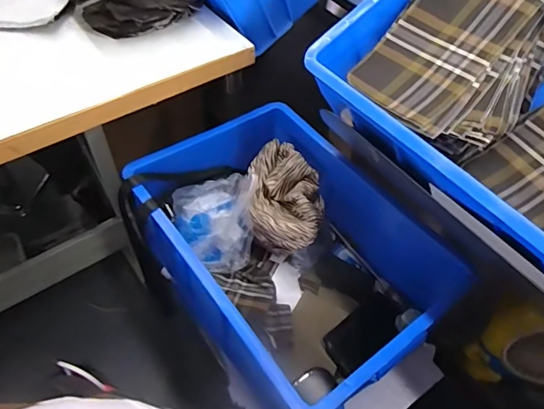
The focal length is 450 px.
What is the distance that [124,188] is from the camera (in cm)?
75.9

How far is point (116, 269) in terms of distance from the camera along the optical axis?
1.20 m

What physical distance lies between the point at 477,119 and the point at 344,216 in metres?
0.37

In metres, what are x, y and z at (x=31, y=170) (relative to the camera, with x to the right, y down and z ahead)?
(-0.722, -0.102, 1.332)

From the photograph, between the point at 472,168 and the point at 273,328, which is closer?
the point at 472,168

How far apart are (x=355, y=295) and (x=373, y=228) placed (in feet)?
0.43

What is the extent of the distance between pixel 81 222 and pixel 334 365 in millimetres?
922

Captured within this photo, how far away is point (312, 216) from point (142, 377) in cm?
77.6

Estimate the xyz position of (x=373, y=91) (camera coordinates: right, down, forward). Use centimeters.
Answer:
(13.7, -15.2, 59.7)

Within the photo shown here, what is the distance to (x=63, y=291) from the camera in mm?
1158

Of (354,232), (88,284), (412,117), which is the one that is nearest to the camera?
(412,117)

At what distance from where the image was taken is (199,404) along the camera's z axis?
1182 millimetres

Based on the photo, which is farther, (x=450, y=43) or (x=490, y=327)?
(x=490, y=327)

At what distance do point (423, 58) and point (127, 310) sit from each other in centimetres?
99.9

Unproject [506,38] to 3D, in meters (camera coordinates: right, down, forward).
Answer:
(0.302, -0.213, 0.571)

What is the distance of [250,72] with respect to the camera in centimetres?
138.5

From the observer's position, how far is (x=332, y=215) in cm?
88.6

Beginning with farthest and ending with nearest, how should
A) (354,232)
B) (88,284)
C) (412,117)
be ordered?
(88,284) → (354,232) → (412,117)

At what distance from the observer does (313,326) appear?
30.71 inches

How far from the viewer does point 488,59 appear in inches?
22.54

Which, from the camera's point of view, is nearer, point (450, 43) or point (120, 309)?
point (450, 43)

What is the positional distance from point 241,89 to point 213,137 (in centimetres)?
59.8

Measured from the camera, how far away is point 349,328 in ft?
2.57
